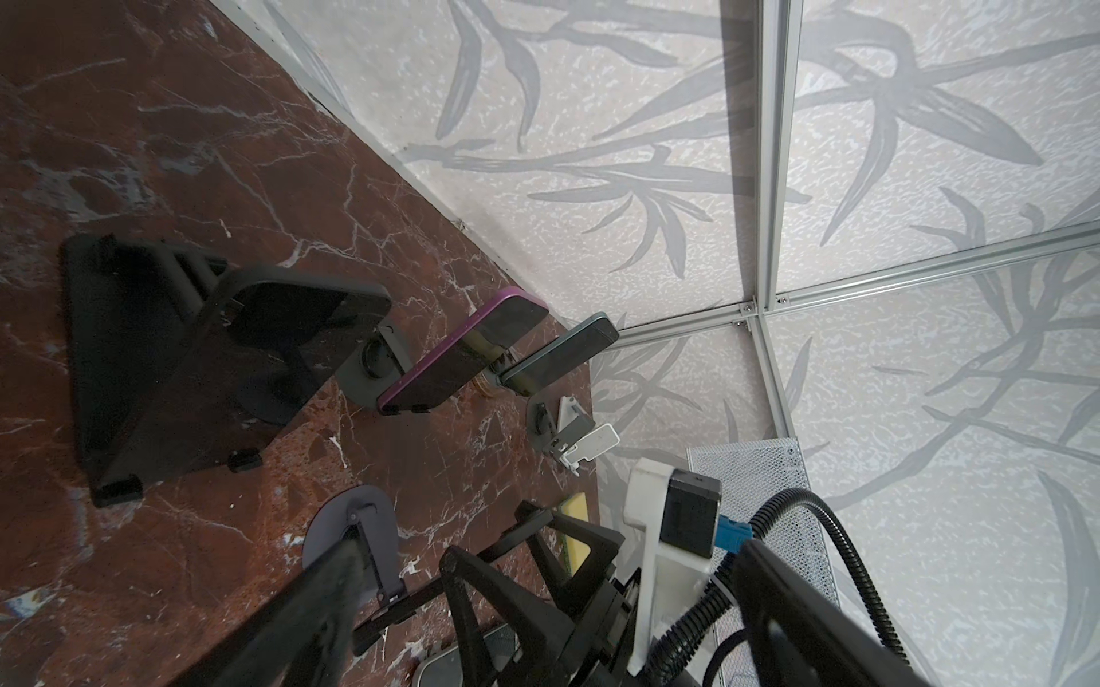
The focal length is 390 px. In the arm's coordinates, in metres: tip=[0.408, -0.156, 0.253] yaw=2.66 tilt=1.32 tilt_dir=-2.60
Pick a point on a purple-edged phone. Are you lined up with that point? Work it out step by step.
Purple-edged phone: pixel (513, 313)
Where the gripper would land if lowered straight down: (99, 573)
Offset right in the picture ≈ 0.111 m
Offset up in the picture ≈ 0.159 m
Picture right, in the arm's axes = (cos(yaw), sin(yaw)) = (cos(2.66), sin(2.66)) = (-0.886, 0.463)
Picture up, in the arm's axes = (-sin(yaw), cos(yaw)) = (-0.463, -0.886)
Move = offset right · picture right + offset up · picture up = 0.111 · (-0.886, 0.463) + 0.159 · (-0.463, -0.886) = (-0.172, -0.089) m
New position = tip + move = (0.408, -0.156) + (-0.172, -0.089) = (0.236, -0.245) m
Length of the move = √((-0.172)² + (-0.089)²) = 0.194 m
Lined up (within 0.02 m)? 0.194 ≥ 0.02, so no
